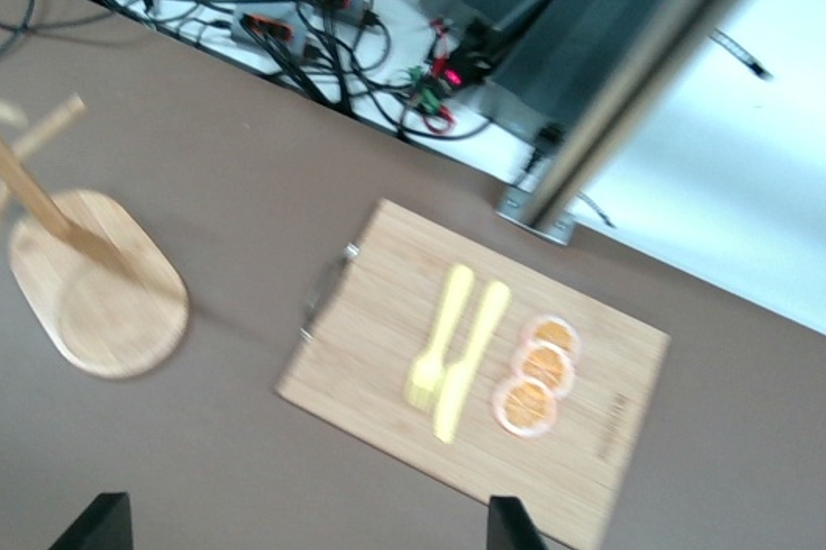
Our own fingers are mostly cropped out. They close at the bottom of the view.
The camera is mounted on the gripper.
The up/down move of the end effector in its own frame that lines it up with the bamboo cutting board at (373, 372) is 5 cm down.
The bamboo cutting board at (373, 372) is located 43 cm from the end effector's fingertips.
